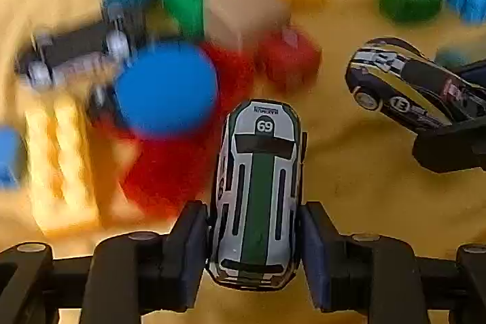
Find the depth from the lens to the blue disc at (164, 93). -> 19.1 cm.
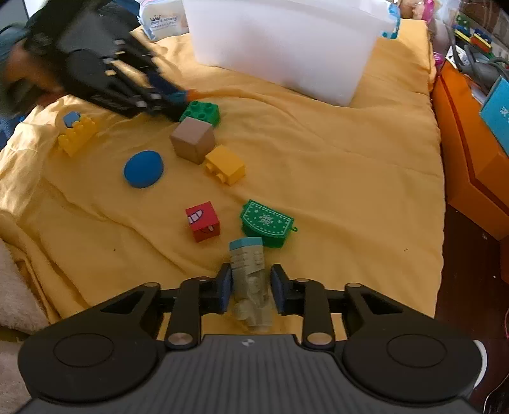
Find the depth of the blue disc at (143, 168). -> 20.2 cm.
